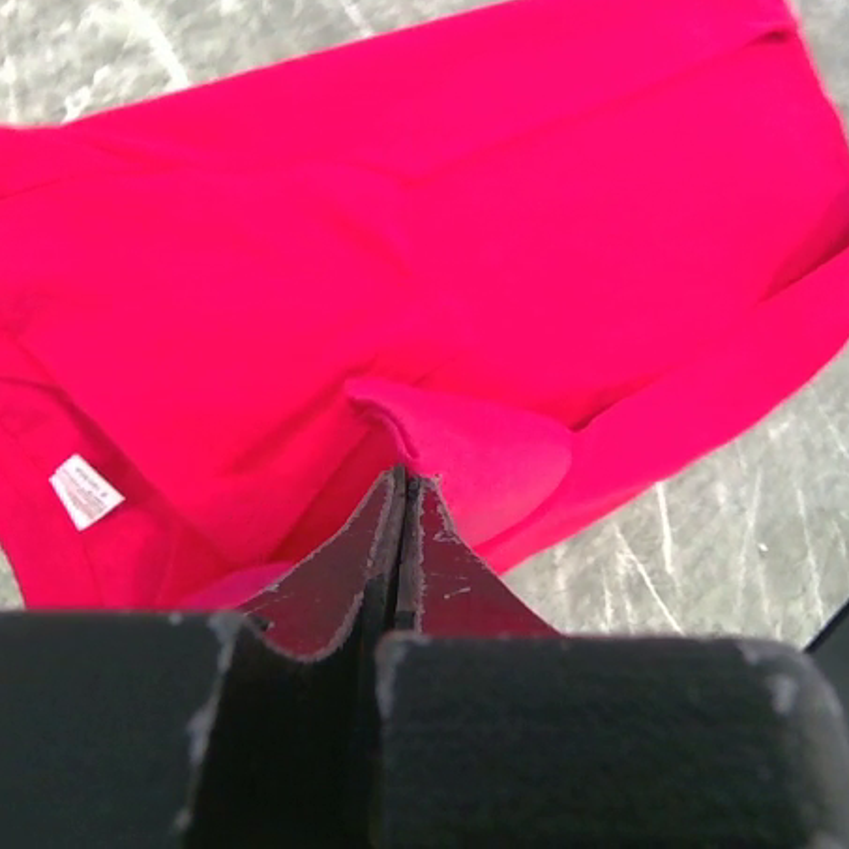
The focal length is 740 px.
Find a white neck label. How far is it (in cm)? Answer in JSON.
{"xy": [87, 491], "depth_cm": 28.0}
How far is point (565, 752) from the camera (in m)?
0.03
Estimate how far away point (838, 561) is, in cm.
51.1
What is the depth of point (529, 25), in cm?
45.1
